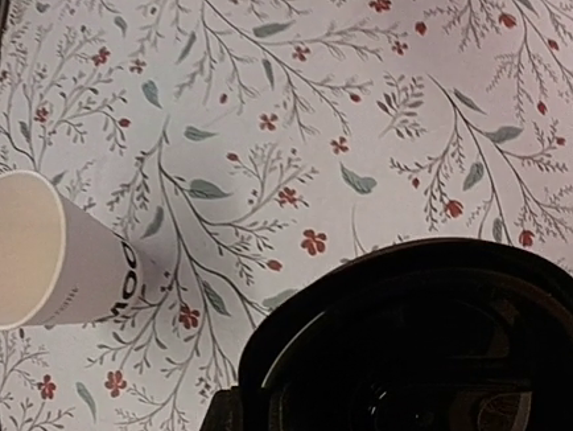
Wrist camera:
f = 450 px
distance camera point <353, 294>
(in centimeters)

around 9.3 cm

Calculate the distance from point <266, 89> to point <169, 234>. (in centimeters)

around 12.8 cm

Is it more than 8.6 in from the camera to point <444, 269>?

no

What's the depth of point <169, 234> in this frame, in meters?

around 0.307 m

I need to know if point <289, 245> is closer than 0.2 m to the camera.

no

